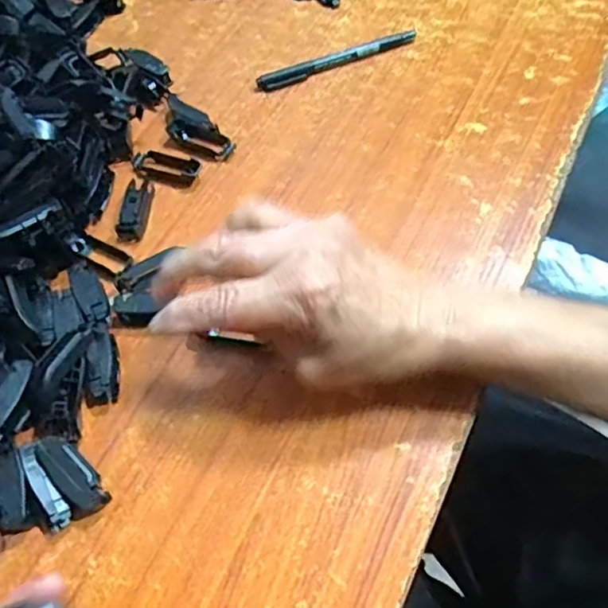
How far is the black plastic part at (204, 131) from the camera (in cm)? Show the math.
Edges: (166, 113), (232, 153)
Physical size across the line of sight: about 5.9 cm
Size in the image = sqrt((232 - 166)^2 + (153 - 113)^2) = 77 px
Focal length: about 600 px
Distance = focal length * physical size / size in the image = 600 * 5.9 / 77 = 46.0 cm
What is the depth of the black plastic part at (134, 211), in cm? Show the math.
Edges: (144, 180), (127, 242)
Physical size across the line of sight: about 4.6 cm
Size in the image = sqrt((144 - 127)^2 + (242 - 180)^2) = 64 px
Distance = focal length * physical size / size in the image = 600 * 4.6 / 64 = 43.1 cm
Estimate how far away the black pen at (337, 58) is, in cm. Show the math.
Edges: (256, 86), (415, 36)
Physical size across the line of sight: about 13.8 cm
Size in the image = sqrt((415 - 256)^2 + (86 - 36)^2) = 167 px
Distance = focal length * physical size / size in the image = 600 * 13.8 / 167 = 49.6 cm
